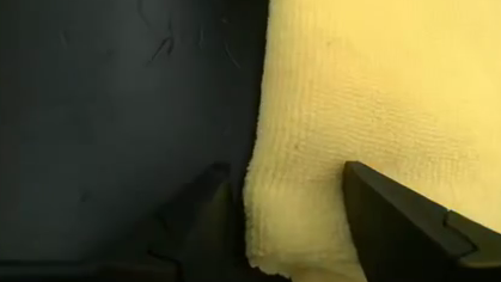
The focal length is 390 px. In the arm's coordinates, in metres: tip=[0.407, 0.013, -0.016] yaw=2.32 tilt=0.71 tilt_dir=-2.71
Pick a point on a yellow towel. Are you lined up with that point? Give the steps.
Yellow towel: at (447, 77)
Spot straight below the gripper: (288, 183)
Offset right in the image ≈ 0.050 m
Offset up in the image ≈ 0.033 m
Image right, in the arm's axes = (cos(yaw), sin(yaw)) = (cos(2.32), sin(2.32)) = (-0.681, 0.732)
Image up, in the arm's axes = (-sin(yaw), cos(yaw)) = (-0.732, -0.681)
Move = offset right × image right + offset up × image up = 0.050 × (-0.681, 0.732) + 0.033 × (-0.732, -0.681) = (-0.058, 0.014) m
Goal = tip + move = (0.407, 0.013) + (-0.058, 0.014) = (0.349, 0.027) m
Distance to move = √((-0.058)² + 0.014²) = 0.060 m
Lined up (within 0.02 m)? 0.060 ≥ 0.02, so no
